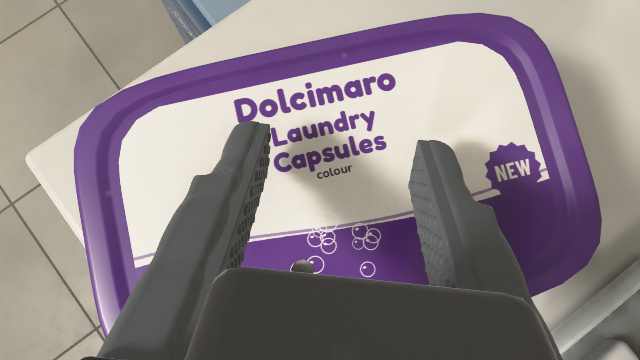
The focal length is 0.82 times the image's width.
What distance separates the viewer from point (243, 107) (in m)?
0.193

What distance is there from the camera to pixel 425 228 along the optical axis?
139 mm

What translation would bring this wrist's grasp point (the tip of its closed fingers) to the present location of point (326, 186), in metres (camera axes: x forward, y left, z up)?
(0.021, 0.004, -0.010)

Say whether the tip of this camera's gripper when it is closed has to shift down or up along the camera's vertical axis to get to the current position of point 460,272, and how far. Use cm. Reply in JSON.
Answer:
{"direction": "down", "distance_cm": 2.7}

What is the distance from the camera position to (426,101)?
0.640ft

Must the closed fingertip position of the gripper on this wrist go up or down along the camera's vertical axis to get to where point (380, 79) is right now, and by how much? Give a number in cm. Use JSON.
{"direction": "up", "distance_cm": 2.9}

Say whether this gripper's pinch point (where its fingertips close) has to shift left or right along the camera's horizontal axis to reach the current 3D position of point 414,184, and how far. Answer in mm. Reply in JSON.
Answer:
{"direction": "right", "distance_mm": 21}

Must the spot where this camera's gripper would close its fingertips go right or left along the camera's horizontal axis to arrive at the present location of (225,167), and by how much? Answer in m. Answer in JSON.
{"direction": "left", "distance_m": 0.031}

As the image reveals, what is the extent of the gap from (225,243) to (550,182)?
0.436 feet

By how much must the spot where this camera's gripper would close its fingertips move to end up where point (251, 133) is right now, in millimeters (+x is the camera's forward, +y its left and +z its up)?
(-14, 27, 6)

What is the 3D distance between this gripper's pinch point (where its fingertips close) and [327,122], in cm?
2.8

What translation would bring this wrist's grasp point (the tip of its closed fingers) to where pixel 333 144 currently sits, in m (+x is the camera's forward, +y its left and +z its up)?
(0.023, 0.002, 0.005)

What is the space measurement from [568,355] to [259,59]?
23.6 centimetres

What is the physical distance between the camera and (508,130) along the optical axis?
0.194m

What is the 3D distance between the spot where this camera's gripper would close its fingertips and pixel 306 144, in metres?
0.026

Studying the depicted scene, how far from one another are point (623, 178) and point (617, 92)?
0.174 ft

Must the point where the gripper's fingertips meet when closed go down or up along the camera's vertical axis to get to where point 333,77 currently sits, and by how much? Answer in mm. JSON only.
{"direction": "up", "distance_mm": 30}

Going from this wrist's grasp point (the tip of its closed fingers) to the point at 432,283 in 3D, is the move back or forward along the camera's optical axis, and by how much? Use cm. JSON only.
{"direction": "back", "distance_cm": 4.3}

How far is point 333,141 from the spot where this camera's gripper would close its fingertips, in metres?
0.024

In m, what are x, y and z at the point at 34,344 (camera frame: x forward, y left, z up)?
(1.103, 0.595, -0.343)
